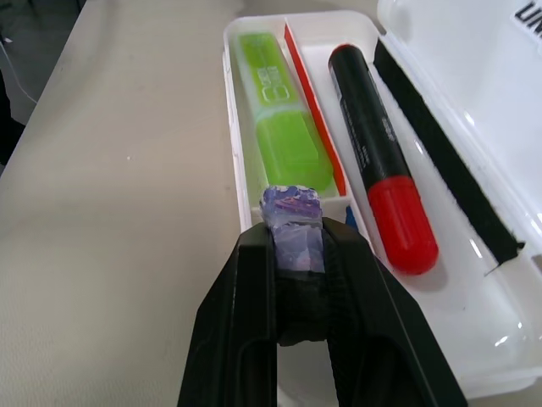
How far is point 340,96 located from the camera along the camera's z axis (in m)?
0.172

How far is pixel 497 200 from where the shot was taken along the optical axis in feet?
0.440

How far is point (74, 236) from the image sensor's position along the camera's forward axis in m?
0.144

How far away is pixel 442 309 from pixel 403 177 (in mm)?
53

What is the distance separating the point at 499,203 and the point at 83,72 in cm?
24.0

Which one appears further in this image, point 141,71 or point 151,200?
point 141,71

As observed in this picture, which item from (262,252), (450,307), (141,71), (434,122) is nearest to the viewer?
(262,252)

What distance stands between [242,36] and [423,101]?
0.347ft

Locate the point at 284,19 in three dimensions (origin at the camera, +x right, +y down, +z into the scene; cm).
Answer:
(1.0, -11.1, 20.0)

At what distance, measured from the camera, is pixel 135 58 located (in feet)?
0.715

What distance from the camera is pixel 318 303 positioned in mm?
73

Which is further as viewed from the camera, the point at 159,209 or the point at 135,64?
the point at 135,64

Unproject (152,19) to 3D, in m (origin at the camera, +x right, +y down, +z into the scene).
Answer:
(-0.085, -0.136, 0.245)

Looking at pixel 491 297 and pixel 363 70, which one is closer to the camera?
pixel 491 297

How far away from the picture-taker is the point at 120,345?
0.395 feet

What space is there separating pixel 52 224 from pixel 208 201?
0.070 m

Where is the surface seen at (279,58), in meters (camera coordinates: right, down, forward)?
(0.006, -0.078, 0.180)

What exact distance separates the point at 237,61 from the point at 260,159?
68 millimetres

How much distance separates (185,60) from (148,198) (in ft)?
0.355

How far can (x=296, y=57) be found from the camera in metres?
0.190

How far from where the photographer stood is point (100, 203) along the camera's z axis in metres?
0.153

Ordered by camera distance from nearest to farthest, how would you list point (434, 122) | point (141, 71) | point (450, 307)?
point (450, 307)
point (434, 122)
point (141, 71)

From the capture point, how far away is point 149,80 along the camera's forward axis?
204 mm
